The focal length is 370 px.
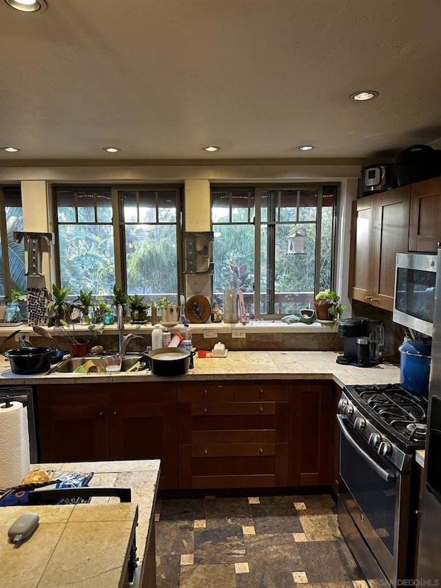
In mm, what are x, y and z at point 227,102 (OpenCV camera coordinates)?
(37, -969, 1871)

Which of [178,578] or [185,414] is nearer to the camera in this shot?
[178,578]

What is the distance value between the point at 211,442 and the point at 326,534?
2.93ft

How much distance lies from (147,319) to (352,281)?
178cm

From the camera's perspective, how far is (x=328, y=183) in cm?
326

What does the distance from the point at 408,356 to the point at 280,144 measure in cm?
163

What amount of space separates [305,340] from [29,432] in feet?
7.20

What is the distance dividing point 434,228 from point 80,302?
270cm

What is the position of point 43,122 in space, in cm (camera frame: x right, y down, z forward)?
(-103, -99, 214)

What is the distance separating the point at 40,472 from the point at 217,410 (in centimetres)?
149

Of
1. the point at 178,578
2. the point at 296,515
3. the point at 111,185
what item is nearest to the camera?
the point at 178,578

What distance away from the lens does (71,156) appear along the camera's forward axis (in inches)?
116

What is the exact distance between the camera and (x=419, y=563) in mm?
1508

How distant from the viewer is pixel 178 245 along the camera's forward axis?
333cm

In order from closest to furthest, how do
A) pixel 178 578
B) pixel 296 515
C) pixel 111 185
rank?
pixel 178 578 < pixel 296 515 < pixel 111 185

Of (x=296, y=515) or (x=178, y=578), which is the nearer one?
(x=178, y=578)

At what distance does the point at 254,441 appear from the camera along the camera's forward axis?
2.60 metres

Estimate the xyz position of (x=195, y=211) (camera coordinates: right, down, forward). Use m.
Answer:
(-0.21, -0.70, 3.15)

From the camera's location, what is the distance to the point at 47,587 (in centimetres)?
67

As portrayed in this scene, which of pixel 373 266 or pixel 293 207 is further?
pixel 293 207

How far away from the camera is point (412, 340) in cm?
215

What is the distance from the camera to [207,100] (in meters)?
1.85

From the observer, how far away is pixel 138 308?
125 inches
